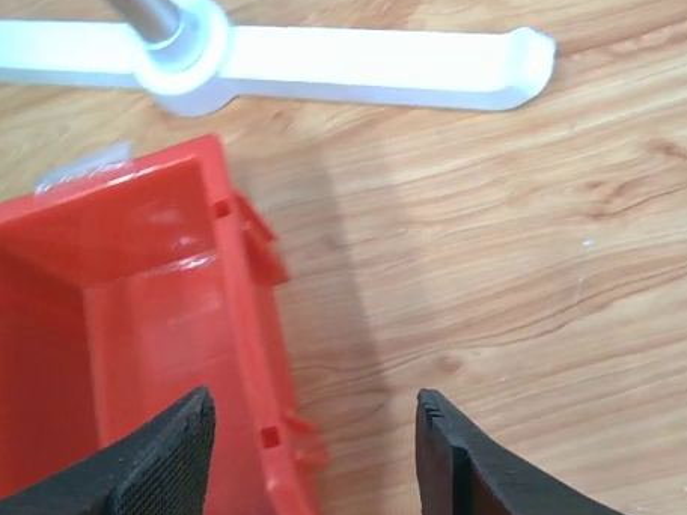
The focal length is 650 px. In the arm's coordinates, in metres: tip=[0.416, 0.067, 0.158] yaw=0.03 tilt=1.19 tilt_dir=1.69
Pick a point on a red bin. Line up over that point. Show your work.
Red bin: pixel (124, 270)
Spot straight below the gripper: (401, 466)
Offset right in the image ≈ -0.136 m
Offset up in the image ≈ 0.098 m
Image right, in the arm's axes = (cos(yaw), sin(yaw)) = (cos(0.03), sin(0.03)) = (1.000, 0.030)
Image up, in the arm's axes = (-sin(yaw), cos(yaw)) = (-0.030, 1.000)
Move = offset right · image right + offset up · image up = -0.136 · (1.000, 0.030) + 0.098 · (-0.030, 1.000) = (-0.139, 0.094) m
Goal = tip + move = (0.416, 0.067) + (-0.139, 0.094) = (0.277, 0.161) m
Length of the move = √((-0.139)² + 0.094²) = 0.168 m
Lined up before the move (within 0.02 m)? 0.168 ≥ 0.02, so no
